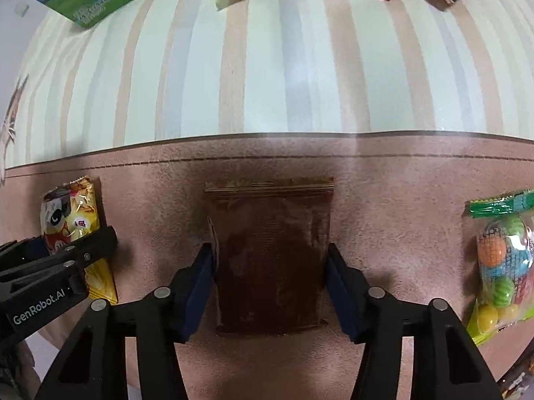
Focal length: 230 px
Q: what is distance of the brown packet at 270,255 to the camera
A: approx. 104 millimetres
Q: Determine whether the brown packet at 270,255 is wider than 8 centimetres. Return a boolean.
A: false
